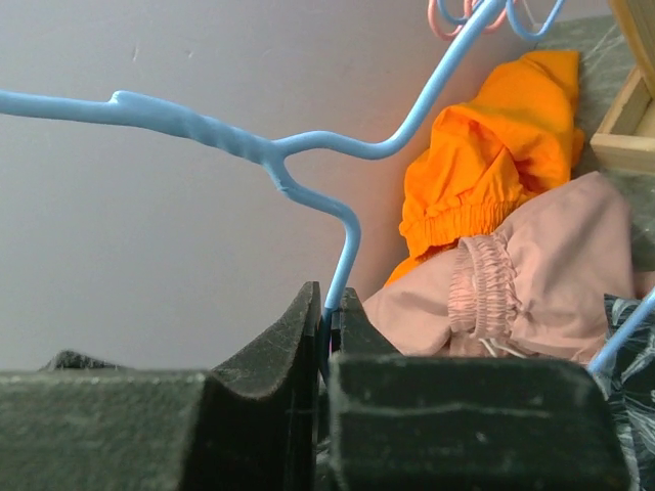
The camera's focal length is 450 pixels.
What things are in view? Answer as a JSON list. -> ["blue hanger", "orange garment", "pink garment", "wooden box", "black patterned item", "gripper"]
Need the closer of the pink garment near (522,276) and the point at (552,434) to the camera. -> the point at (552,434)
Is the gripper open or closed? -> The gripper is closed on a blue hanger.
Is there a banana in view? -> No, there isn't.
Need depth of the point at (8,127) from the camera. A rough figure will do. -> about 399mm
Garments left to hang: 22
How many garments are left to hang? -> There are 22 garments left to hang.
